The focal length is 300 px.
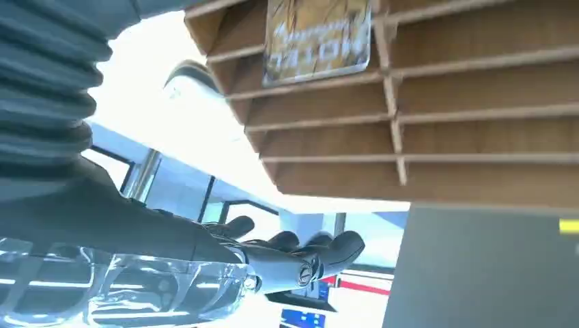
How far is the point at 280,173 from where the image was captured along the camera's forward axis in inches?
9.69

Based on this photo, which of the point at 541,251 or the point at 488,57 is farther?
the point at 541,251

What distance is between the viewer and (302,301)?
1472mm

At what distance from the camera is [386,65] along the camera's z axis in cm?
13.7

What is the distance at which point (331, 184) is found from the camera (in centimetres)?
22.1

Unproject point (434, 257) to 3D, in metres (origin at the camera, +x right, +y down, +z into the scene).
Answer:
(0.148, 0.094, 0.300)

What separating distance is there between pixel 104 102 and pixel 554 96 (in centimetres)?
50.7

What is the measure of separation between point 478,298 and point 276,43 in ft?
0.881

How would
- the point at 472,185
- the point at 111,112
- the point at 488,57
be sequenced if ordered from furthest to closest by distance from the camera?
the point at 111,112
the point at 472,185
the point at 488,57

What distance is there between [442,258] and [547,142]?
0.188m

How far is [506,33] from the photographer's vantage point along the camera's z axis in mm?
122

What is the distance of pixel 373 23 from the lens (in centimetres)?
12.7

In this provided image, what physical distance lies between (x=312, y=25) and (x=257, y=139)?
105 millimetres

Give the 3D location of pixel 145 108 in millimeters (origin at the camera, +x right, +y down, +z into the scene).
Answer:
(-215, -86, 438)

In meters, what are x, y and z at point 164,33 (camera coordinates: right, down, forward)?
(-0.123, -0.131, 0.289)

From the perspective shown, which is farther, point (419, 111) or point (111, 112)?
point (111, 112)

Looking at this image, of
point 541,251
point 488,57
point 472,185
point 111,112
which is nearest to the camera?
point 488,57

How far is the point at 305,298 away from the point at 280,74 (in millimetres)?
1537

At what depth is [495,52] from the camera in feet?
0.397

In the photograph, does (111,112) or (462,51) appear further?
(111,112)

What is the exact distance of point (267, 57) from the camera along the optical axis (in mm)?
148

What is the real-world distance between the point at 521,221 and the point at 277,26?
0.286 meters

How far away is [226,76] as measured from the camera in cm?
18.6
